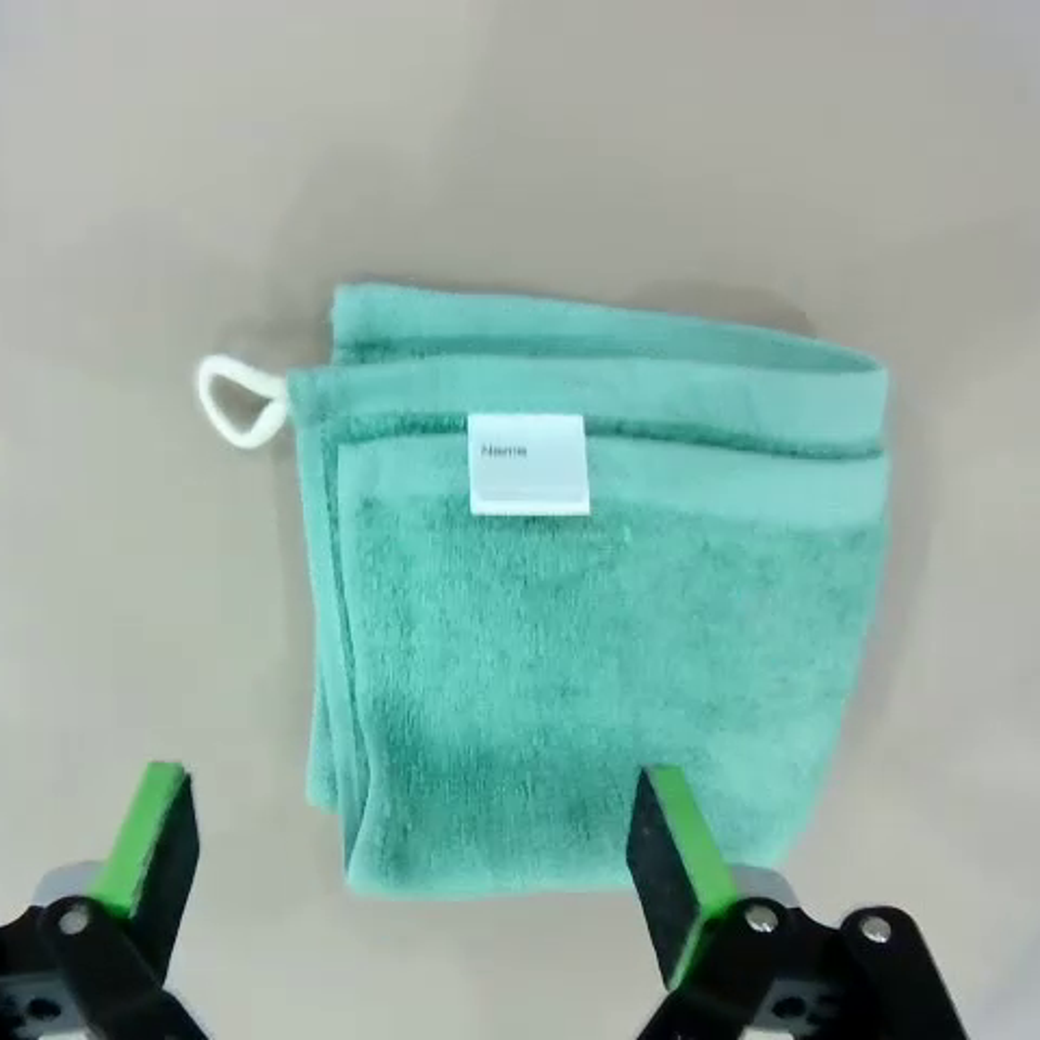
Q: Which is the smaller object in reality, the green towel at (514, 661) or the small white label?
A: The small white label.
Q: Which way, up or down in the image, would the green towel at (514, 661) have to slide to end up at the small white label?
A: Up.
